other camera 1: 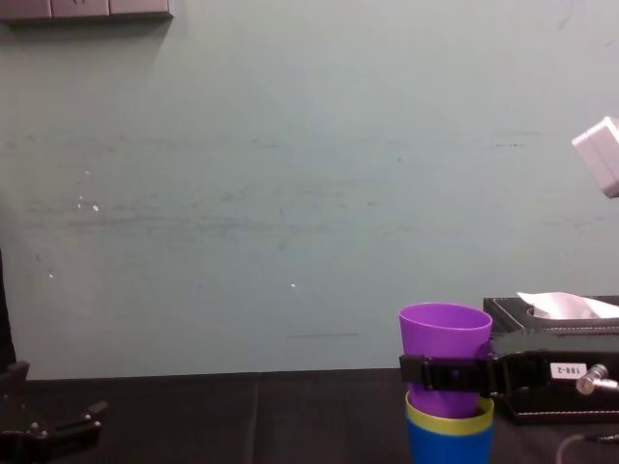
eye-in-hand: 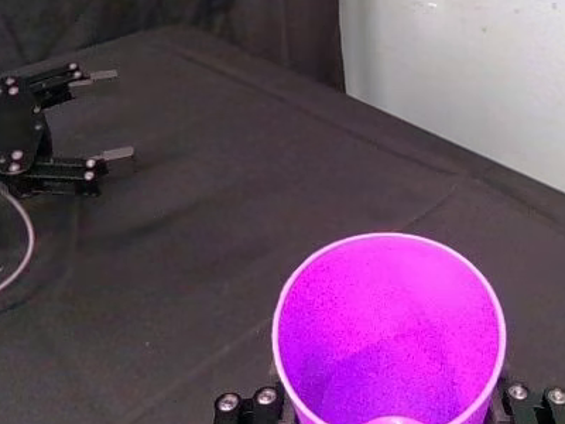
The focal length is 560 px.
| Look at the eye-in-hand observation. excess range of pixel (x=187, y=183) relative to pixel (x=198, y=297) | 11.3 centimeters |
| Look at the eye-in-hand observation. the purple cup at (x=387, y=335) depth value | 18.2 centimeters |
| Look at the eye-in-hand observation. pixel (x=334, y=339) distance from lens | 18.0 centimeters |
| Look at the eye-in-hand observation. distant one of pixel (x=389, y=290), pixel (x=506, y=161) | pixel (x=506, y=161) |
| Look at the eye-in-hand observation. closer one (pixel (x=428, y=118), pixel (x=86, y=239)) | pixel (x=86, y=239) |
